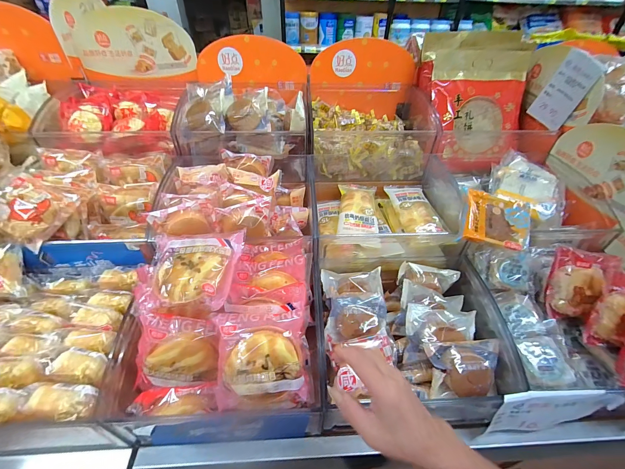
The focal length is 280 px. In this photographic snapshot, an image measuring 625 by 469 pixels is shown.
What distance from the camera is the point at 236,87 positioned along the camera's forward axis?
2.516 ft

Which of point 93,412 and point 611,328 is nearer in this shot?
point 93,412

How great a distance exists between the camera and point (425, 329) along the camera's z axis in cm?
48.9

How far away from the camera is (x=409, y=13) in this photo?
2.01 metres

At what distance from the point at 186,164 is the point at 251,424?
55.4 centimetres

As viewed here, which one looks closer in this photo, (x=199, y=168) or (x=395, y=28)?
(x=199, y=168)

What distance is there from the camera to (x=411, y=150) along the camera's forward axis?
702 mm

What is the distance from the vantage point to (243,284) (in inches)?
17.96

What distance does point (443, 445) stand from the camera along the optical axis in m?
0.27

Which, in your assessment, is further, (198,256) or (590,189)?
(590,189)

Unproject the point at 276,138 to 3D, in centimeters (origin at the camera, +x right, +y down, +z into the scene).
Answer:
(-8.6, -23.3, 68.2)

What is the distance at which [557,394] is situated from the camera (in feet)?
1.35

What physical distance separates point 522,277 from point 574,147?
0.35m

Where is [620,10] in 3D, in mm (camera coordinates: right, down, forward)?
(1868, -1357, 1704)

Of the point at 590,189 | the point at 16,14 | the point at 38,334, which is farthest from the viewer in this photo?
the point at 16,14

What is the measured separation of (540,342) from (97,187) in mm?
851

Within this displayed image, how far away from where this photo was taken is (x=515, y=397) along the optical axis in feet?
1.31

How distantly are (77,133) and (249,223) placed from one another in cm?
46.8

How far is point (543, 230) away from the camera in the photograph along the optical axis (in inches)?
21.72

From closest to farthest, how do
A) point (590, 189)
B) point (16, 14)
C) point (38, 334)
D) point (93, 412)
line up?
point (93, 412), point (38, 334), point (590, 189), point (16, 14)

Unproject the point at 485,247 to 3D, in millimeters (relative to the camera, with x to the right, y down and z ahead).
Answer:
(330, 25, 536)

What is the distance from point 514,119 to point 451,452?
77.7 centimetres

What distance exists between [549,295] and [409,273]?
232mm
